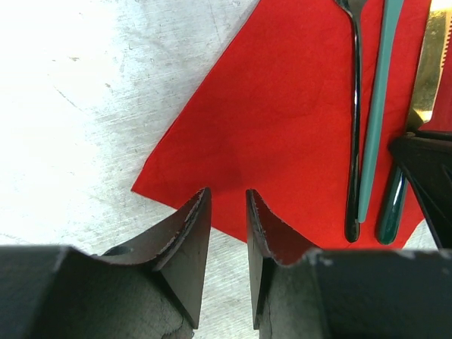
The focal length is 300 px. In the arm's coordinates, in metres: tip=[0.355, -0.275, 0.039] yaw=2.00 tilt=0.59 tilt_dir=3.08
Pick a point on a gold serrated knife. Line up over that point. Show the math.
Gold serrated knife: at (431, 86)
Where the gripper would land: (220, 178)
Offset right in the picture ≈ 0.134 m
Offset up in the picture ≈ 0.047 m
Picture right, in the arm's axes = (cos(yaw), sin(yaw)) = (cos(2.00), sin(2.00)) = (-0.416, 0.909)
Picture up, in the arm's axes = (-sin(yaw), cos(yaw)) = (-0.909, -0.416)
Move = offset right * picture right + offset up * picture up = 0.134 * (-0.416, 0.909) + 0.047 * (-0.909, -0.416) = (-0.098, 0.102) m
Target = tip + move = (0.355, -0.275) + (-0.098, 0.102) = (0.257, -0.173) m
Distance to move = sqrt((-0.098)^2 + 0.102^2) = 0.141 m
Already lined up (within 0.02 m)? 0.141 >= 0.02, so no
